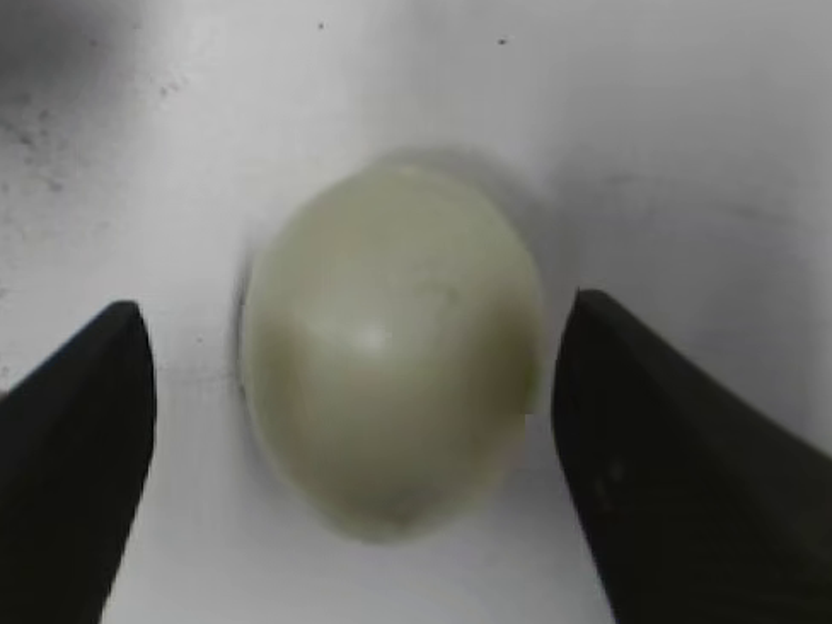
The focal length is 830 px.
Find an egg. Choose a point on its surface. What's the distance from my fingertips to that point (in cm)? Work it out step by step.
Where the fingertips would meet: pixel (357, 367), depth: about 12.1 cm
Egg: pixel (391, 343), depth: about 11.8 cm
Forward = object depth - fingertip depth = 11.8 - 12.1 = -0.3 cm
Right of the fingertips: about 0.5 cm
Down from the fingertips: about -0.4 cm
Distance = sqrt(forward^2 + right^2 + down^2) = sqrt((-0.3)^2 + 0.5^2 + (-0.4)^2) = 0.7 cm
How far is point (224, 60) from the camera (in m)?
0.157
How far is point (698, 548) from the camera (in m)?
0.079
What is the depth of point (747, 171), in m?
0.157
